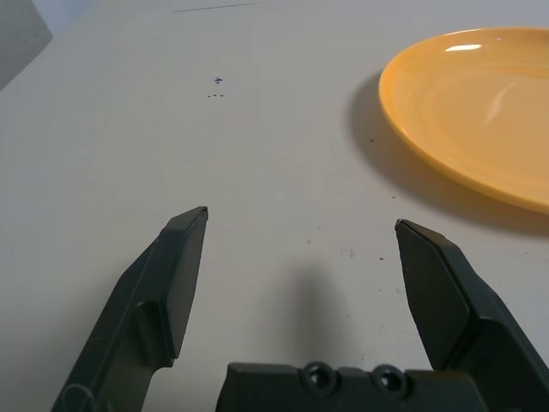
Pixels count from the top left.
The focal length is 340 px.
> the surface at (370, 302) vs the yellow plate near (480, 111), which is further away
the yellow plate near (480, 111)
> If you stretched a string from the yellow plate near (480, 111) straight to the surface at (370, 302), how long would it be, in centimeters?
16 cm
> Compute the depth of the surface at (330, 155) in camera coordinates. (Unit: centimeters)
22 cm
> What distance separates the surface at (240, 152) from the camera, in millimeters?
226 mm
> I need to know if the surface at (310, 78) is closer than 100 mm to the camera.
no
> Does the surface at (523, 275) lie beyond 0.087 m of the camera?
yes
